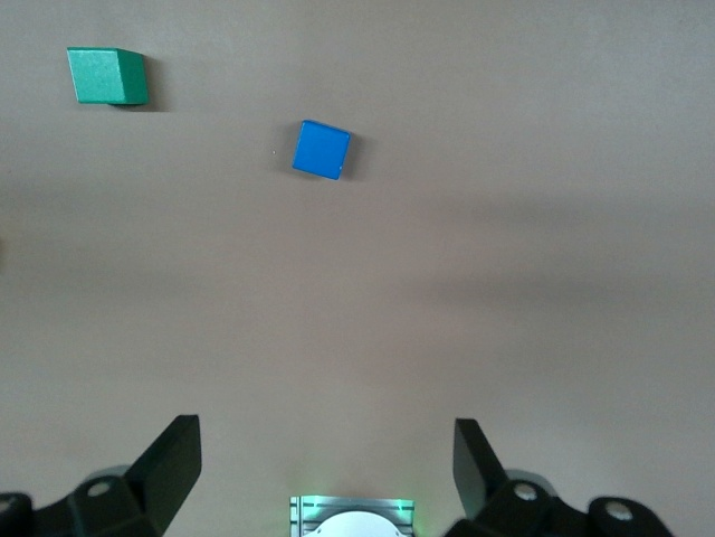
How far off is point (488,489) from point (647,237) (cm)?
roughly 52.3 cm
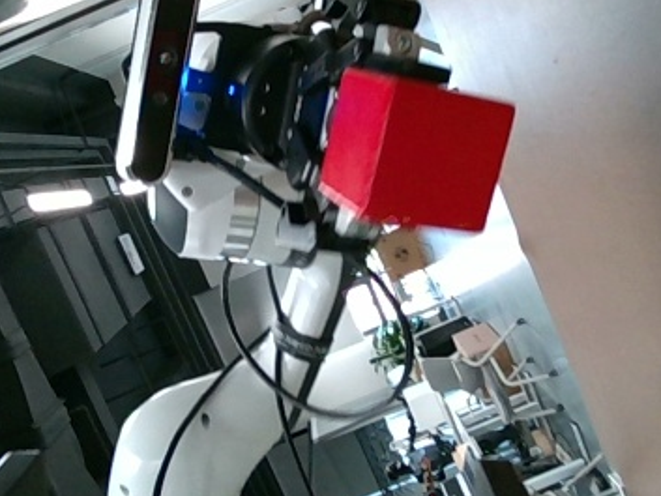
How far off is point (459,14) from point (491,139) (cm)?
roughly 82.0 cm
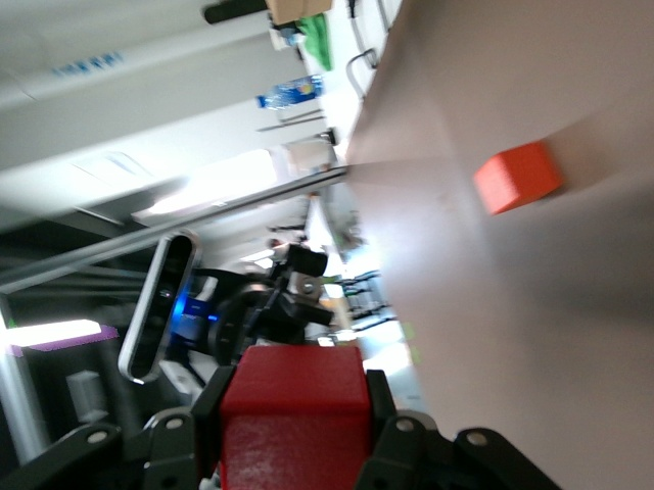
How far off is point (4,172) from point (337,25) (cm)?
roughly 250.6 cm
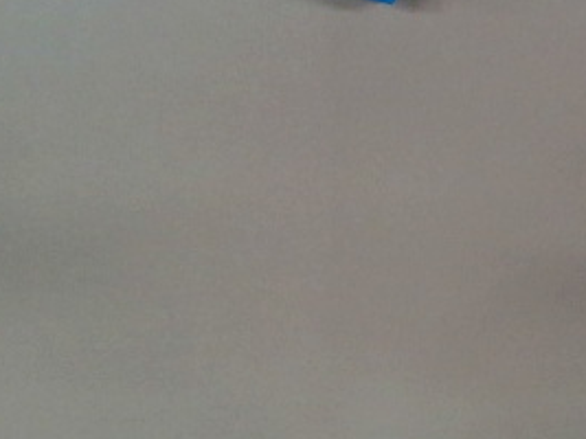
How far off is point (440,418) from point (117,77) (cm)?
roughly 33.7 cm
